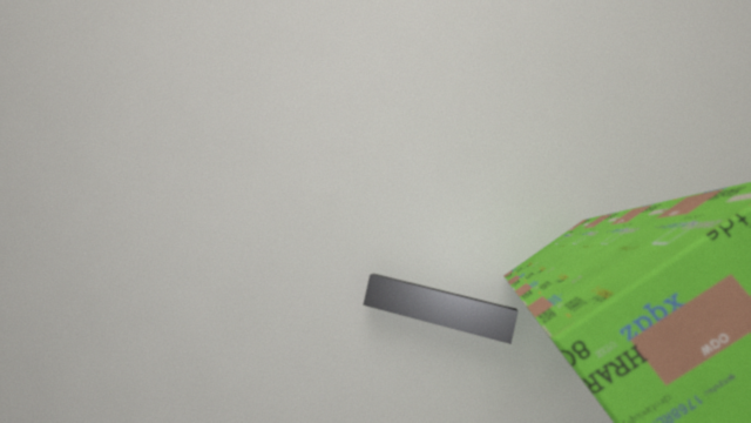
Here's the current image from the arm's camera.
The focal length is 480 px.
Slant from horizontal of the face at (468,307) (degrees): 1
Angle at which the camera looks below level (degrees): 78
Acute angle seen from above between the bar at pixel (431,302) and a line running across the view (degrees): 13
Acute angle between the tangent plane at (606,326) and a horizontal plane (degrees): 0
